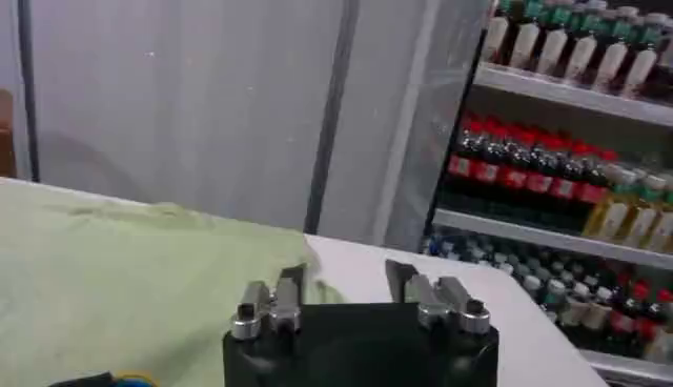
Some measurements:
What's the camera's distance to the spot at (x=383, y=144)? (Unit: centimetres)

147 cm, roughly.

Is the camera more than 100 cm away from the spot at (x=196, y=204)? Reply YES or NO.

YES.

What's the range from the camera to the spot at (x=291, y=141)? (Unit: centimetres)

Approximately 149 cm.

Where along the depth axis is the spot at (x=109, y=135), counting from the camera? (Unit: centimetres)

Its depth is about 149 cm.

